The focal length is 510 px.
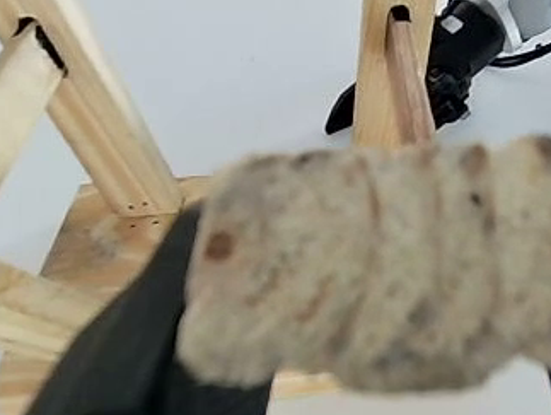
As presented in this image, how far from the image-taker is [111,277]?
0.321 metres

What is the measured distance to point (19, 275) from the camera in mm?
196

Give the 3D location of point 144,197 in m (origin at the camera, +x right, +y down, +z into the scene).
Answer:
(-0.076, -0.007, 0.326)

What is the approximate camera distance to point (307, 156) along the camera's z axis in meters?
0.071

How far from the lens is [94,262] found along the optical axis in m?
0.329

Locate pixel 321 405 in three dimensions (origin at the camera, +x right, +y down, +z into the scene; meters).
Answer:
(0.025, 0.101, 0.276)

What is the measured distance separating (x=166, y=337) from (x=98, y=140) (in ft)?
0.814

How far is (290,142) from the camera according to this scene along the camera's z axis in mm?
407

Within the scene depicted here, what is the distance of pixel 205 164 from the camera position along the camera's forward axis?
1.321ft

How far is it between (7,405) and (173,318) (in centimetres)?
26.9

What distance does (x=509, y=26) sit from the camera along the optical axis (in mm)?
362

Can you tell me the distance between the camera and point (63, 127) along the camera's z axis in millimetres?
285

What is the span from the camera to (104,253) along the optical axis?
0.332 meters

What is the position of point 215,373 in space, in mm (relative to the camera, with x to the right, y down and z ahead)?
(-6, 19, 64)
